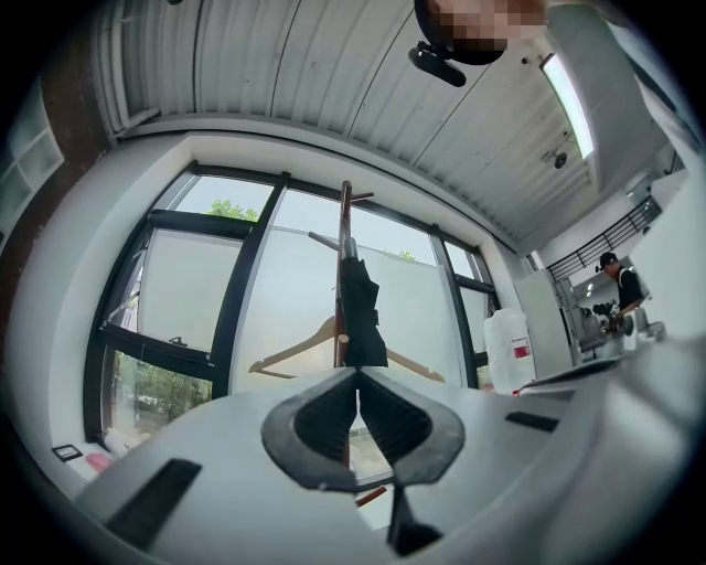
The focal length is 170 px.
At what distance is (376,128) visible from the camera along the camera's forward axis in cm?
114.6

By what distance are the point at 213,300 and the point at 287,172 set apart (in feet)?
3.887

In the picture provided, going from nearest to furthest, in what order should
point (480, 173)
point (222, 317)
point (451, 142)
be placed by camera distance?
point (222, 317), point (451, 142), point (480, 173)

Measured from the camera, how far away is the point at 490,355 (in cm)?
73.4

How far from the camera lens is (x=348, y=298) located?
0.997 ft

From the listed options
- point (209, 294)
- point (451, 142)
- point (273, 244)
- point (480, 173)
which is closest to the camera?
point (209, 294)

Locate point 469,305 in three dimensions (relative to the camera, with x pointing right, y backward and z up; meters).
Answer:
(1.225, -1.553, -0.242)

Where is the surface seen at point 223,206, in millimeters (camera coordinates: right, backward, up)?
(-997, -1014, 578)

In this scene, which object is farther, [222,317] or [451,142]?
[451,142]

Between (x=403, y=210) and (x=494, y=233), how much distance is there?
153.8 cm

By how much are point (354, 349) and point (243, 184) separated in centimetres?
163.0

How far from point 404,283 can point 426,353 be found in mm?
567

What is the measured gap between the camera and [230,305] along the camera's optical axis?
70.3 cm

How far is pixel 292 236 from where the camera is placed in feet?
3.650

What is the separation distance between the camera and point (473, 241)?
1.967 meters

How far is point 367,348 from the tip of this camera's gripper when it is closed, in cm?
15.6

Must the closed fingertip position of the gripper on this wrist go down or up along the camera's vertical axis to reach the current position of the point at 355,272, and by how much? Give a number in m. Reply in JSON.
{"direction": "up", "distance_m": 0.074}

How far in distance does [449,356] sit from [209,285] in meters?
1.768

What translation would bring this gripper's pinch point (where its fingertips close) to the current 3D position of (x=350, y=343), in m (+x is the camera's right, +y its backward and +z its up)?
(-0.014, -0.153, -0.048)

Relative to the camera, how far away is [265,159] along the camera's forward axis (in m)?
1.110

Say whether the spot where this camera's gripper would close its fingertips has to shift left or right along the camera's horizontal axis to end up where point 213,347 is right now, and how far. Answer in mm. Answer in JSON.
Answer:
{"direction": "left", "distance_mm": 650}

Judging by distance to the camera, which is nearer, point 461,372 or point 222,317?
point 222,317

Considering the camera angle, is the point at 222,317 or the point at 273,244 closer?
the point at 222,317

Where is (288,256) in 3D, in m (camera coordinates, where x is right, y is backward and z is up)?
(-0.429, -1.041, 0.169)

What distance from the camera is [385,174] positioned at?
52.33 inches

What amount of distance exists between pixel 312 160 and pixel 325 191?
0.301 meters

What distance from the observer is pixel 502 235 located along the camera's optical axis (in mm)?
1944
